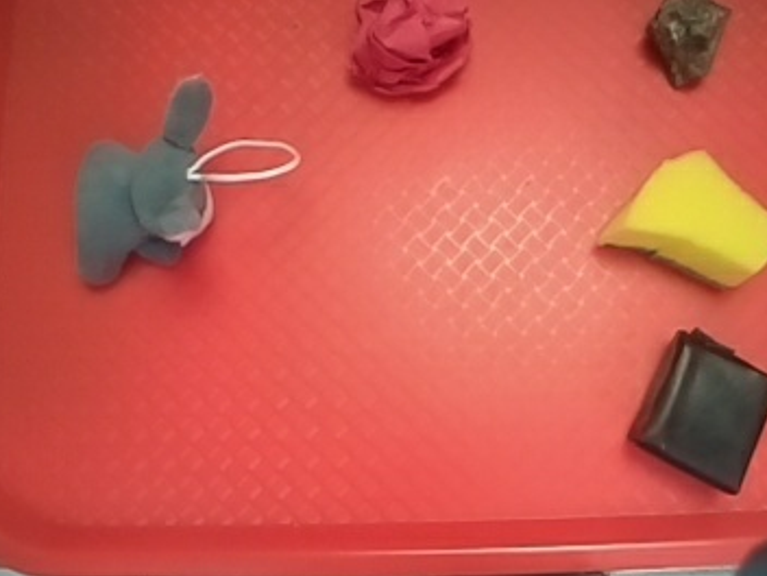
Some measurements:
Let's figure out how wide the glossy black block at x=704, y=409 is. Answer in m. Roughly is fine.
Roughly 0.05 m.
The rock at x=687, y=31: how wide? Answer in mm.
Roughly 31 mm.
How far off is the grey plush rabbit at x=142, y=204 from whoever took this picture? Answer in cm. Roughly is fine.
Roughly 26 cm.
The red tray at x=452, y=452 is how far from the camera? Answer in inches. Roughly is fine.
Roughly 11 in.
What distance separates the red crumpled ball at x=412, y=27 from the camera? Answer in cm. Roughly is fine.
Roughly 27 cm.
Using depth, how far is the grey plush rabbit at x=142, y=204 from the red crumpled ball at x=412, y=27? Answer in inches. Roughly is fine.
Roughly 5 in.
